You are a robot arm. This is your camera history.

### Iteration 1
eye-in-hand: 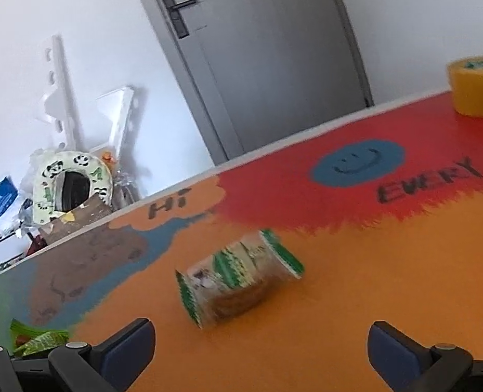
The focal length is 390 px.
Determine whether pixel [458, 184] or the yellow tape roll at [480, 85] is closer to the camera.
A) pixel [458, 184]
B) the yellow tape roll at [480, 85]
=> A)

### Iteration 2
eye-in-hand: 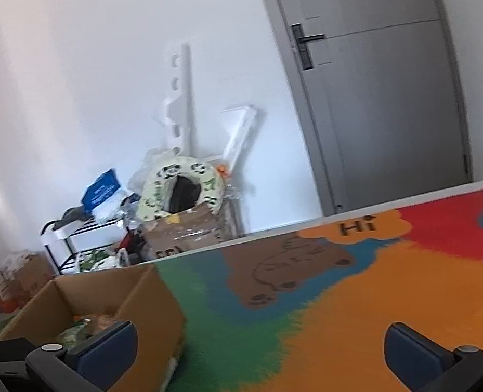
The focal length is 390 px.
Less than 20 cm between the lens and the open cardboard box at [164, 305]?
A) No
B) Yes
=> A)
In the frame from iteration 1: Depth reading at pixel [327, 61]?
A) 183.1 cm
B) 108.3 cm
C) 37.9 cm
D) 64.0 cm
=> A)
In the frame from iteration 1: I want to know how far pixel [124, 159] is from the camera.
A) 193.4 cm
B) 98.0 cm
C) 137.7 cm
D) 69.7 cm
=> A)
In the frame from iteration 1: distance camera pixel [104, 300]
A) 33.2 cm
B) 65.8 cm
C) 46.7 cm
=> A)
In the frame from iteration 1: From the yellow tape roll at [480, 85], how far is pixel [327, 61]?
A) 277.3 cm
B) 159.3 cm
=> B)
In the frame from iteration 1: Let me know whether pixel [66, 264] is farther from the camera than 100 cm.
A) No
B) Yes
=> A)
